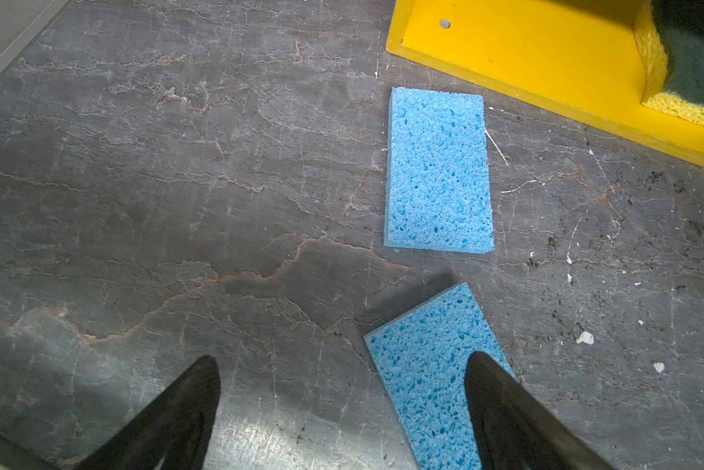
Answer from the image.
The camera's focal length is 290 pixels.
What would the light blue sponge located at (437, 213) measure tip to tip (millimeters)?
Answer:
122 millimeters
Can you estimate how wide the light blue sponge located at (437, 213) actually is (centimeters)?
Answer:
7.8 centimeters
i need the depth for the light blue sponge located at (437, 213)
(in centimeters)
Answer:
21.1 centimeters
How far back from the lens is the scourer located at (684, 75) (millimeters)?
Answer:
230 millimeters
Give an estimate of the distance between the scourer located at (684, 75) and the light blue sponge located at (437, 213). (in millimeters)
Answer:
227 millimeters
